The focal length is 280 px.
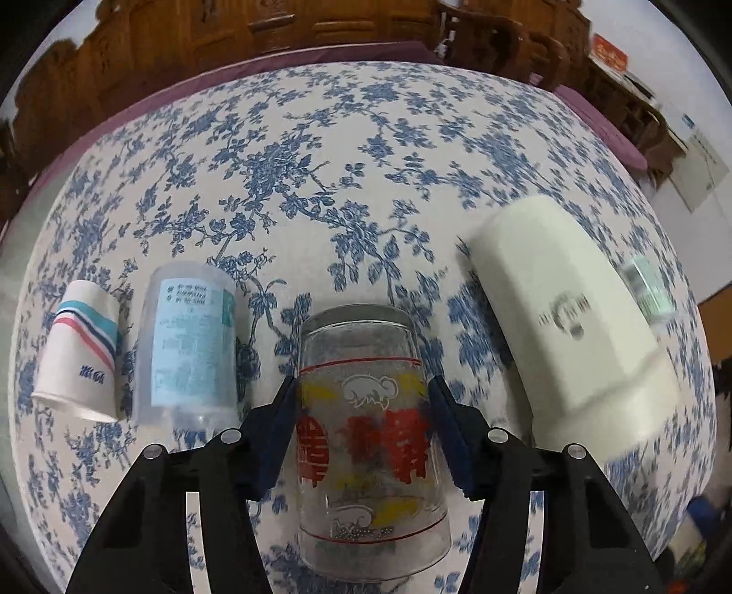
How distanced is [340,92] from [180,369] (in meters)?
0.351

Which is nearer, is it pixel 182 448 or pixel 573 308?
pixel 573 308

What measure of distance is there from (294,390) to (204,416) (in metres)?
0.044

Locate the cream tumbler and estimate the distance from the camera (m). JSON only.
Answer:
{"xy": [573, 315], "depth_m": 0.097}

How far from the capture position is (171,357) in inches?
3.90

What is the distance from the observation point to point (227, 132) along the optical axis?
240 mm

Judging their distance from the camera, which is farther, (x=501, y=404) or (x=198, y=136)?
(x=198, y=136)

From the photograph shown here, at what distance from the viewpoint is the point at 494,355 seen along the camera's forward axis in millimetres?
160

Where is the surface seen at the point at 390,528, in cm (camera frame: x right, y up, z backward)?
(0.8, -7.2, -7.2)

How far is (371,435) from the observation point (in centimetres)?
9.2

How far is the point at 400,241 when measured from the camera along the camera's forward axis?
0.187 m

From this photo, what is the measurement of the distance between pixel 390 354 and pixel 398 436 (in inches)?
1.32

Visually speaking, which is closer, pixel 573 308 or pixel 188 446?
pixel 573 308

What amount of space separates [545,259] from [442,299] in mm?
73

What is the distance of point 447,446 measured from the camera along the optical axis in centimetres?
8.7

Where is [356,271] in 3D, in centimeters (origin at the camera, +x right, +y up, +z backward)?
(-0.6, 2.5, -17.7)

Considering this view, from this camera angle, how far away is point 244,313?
16.4cm

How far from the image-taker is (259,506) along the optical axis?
0.399 ft
